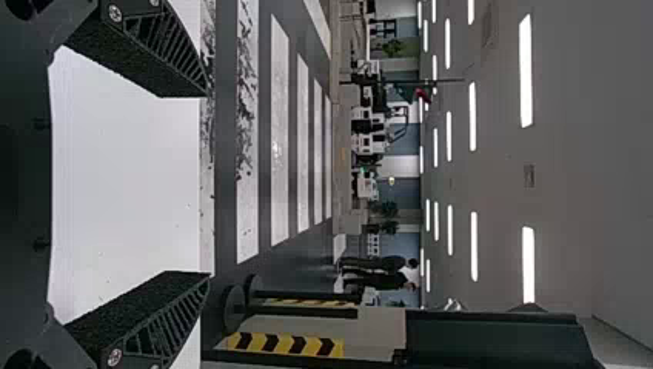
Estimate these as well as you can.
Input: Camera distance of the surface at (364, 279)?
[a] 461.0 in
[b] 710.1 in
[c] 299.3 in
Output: [c] 299.3 in
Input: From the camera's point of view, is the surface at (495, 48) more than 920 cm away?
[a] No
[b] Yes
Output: [a] No
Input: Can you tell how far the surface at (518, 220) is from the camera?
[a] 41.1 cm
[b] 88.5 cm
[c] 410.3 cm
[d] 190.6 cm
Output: [c] 410.3 cm
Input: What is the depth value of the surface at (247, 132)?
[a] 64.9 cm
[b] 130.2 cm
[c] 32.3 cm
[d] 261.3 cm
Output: [d] 261.3 cm
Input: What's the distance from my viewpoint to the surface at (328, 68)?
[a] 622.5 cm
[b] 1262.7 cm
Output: [a] 622.5 cm
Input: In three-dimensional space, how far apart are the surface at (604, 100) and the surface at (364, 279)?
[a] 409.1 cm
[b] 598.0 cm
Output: [b] 598.0 cm
